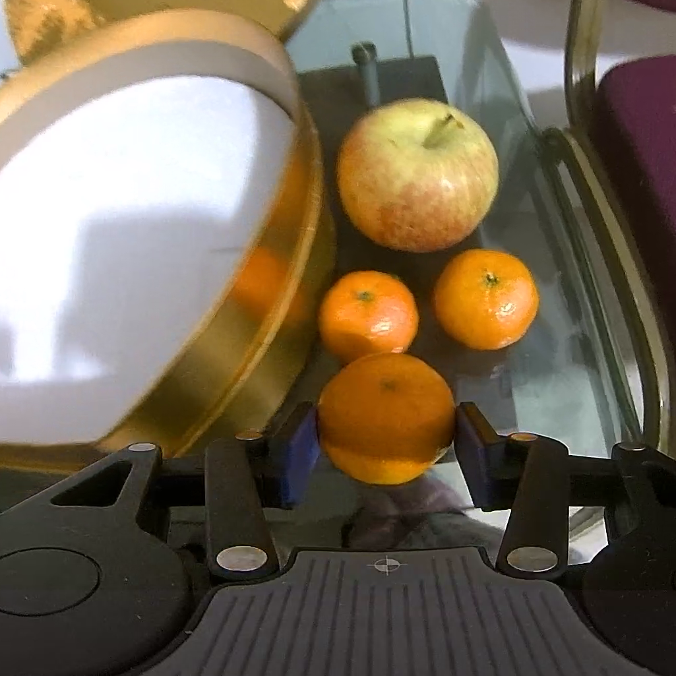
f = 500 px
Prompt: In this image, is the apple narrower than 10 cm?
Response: Yes

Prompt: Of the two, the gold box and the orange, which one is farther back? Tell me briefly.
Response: The gold box lies farther out.

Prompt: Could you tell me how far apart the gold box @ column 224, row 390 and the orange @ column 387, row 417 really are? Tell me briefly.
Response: Somewhere around 8.3 cm.

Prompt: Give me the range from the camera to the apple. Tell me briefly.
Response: 21.3 cm.

